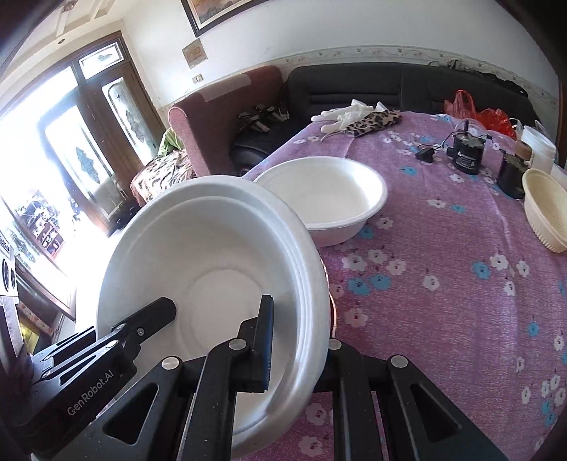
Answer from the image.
* **estimated 3D distance, point (x=422, y=193) to point (x=145, y=171):** 2580mm.
* **the tablecloth at (x=442, y=283) depth value:** 167mm.
* **measured distance the tablecloth at (x=442, y=283) to point (x=375, y=79):** 1403mm.
